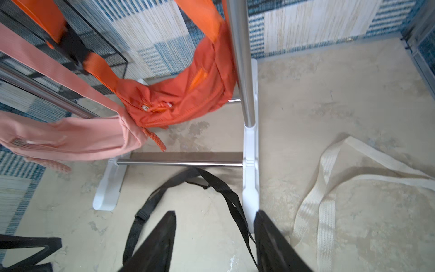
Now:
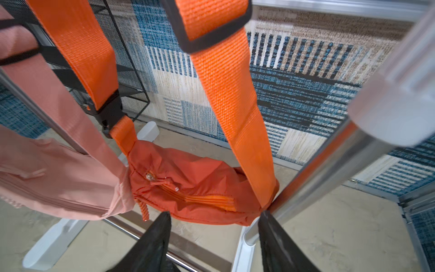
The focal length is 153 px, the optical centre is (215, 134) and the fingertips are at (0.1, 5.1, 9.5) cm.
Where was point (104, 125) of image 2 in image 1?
[75, 60]
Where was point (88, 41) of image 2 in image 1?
out of view
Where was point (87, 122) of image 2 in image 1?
[63, 68]
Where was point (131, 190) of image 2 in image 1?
[136, 122]
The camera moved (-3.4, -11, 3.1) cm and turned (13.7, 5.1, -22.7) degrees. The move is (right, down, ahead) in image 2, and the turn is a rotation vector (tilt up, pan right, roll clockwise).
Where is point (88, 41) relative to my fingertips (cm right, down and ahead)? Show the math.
Match in image 1: out of view, so can't triangulate
Depth by eye ≈ 14.0 cm
Right of the camera ≈ -11.6 cm
Down from the camera ≈ -8.0 cm
Offset = (right, down, depth) - fingertips = (-11.6, -8.0, 14.0) - (0.1, 5.1, 9.5) = (-11.7, -13.1, 4.5) cm
Is that point where the fingertips would close? no
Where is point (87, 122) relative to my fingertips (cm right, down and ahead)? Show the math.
Match in image 1: (63, 68)
Lens distortion: small
Without the rotation = (63, 68) rotated by (-13.7, -5.1, 22.7) degrees = (84, 51)
Parallax in y = 51 - 122 = -71 px
Pixels from centre = 51 - 134 = -83 px
Depth = (focal length * move down - pixels from centre * move ahead) / parallax = (153 * (-11) - (-83) * 3.1) / (-71) = (-1683 - (-257.3)) / (-71) = -1425.7 / (-71) = 20.1 cm
Right of the camera = (x - centre x) * depth / focal length = (87 - 215) * 20.1 / 153 = -16.8 cm
Down from the camera = (y - centre y) * depth / focal length = (122 - 134) * 20.1 / 153 = -1.6 cm
Offset = (right, down, depth) - fingertips = (-16.8, -1.6, 20.1) - (0.1, 5.1, 9.5) = (-16.9, -6.7, 10.6) cm
Is that point where the fingertips would close? no
